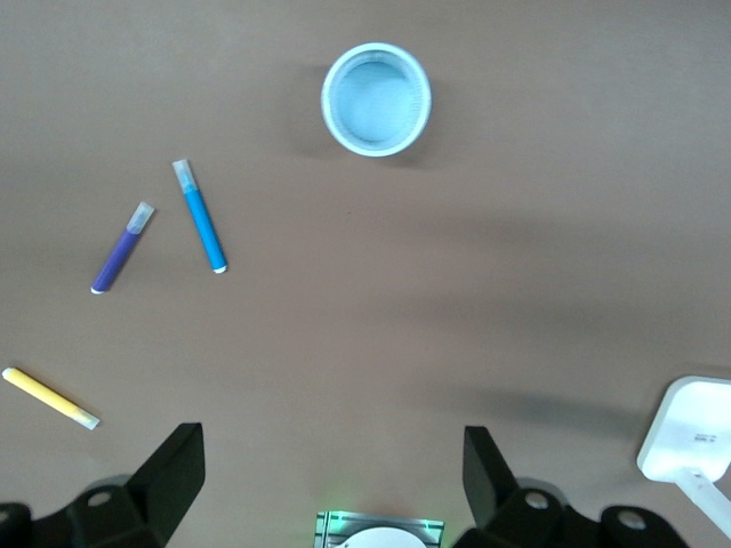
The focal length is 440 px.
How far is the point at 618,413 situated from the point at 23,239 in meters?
0.786

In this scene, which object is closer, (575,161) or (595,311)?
(575,161)

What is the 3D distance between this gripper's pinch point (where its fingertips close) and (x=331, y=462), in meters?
0.512

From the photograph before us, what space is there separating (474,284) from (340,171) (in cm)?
20.7

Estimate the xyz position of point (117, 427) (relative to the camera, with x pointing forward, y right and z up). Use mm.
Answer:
(609, -349, -211)

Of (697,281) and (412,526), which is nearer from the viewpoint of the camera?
(697,281)

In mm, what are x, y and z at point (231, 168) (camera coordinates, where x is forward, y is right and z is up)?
(485, -151, 118)

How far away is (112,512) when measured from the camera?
0.331 ft

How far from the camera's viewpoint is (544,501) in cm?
10.2

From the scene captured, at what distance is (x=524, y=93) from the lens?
1.501ft

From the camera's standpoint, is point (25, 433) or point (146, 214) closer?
point (146, 214)

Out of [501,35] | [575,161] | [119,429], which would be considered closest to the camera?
[501,35]

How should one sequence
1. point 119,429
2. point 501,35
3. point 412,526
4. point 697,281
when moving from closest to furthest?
1. point 501,35
2. point 697,281
3. point 119,429
4. point 412,526

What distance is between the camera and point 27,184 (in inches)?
19.30

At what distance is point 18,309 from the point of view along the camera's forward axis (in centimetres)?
54.5

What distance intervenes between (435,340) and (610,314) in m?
0.219

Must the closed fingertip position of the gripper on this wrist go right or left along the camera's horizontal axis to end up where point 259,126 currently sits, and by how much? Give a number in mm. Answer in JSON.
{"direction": "left", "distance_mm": 105}

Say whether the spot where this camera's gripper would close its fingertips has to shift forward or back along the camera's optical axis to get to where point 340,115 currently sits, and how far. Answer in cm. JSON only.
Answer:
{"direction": "forward", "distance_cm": 29.4}

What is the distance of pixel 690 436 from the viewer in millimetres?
588

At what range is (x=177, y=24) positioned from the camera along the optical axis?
0.435 metres

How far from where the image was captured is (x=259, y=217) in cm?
50.5

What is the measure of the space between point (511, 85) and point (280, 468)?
1.897 ft

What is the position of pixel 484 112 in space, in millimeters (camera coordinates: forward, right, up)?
(464, 123, 172)

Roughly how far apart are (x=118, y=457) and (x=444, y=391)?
475mm

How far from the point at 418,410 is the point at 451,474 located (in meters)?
0.125

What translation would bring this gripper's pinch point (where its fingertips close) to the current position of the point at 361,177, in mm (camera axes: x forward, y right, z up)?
(324, 3, 168)

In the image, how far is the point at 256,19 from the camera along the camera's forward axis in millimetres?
434
